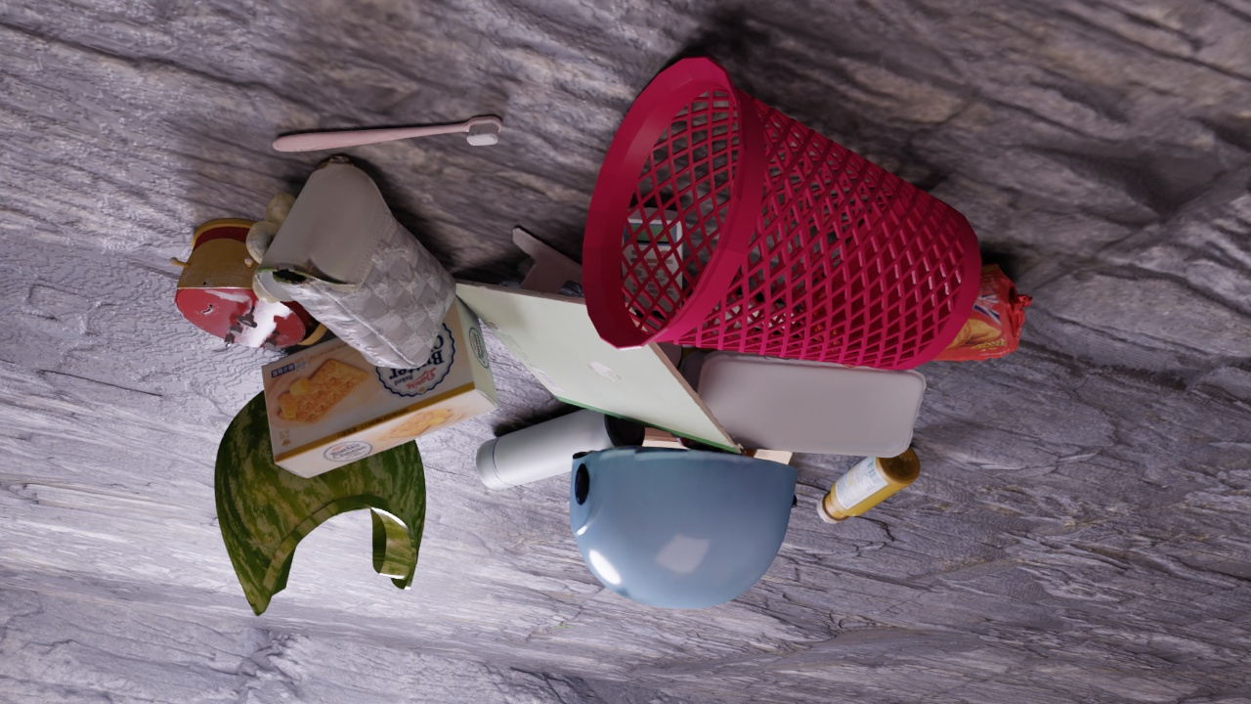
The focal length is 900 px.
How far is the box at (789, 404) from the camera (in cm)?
84.0
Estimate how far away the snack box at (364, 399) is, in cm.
84.3
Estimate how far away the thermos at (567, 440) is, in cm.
106.1
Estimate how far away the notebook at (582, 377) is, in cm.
77.3
